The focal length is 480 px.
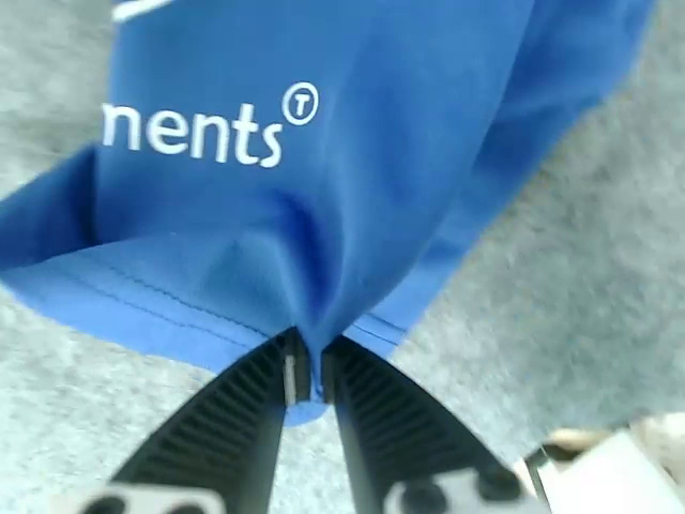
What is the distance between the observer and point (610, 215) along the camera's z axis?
0.187 metres

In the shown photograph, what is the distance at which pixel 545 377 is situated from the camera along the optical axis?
0.714 ft

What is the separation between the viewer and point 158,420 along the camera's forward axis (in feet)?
0.723

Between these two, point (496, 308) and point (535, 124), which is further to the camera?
point (496, 308)

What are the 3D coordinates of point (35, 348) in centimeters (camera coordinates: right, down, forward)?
(-12.7, 3.7, 20.2)

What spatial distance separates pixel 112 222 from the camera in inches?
6.27

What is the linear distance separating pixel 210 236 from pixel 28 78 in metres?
0.080

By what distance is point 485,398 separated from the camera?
0.222 meters

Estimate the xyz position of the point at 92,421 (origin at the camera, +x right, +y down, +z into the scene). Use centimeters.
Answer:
(-11.2, 7.3, 21.9)

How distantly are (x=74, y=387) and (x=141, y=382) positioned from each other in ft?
0.095

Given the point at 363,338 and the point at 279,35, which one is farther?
the point at 363,338

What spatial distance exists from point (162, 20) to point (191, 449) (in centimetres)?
11.9

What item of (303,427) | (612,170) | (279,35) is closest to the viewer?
(279,35)

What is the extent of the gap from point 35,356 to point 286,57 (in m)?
0.161

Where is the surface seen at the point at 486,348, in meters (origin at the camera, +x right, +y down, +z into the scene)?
(0.064, 0.039, 0.211)

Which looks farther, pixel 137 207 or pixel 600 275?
pixel 600 275

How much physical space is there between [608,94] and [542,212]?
4.5cm

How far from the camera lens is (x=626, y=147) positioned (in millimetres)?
175

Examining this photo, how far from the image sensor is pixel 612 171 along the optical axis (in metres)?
0.179

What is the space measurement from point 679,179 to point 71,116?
220mm

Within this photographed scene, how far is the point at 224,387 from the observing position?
0.104 metres

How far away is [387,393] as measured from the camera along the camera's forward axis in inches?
4.09

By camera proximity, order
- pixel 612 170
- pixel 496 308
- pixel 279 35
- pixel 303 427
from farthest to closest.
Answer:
pixel 303 427 > pixel 496 308 > pixel 612 170 > pixel 279 35
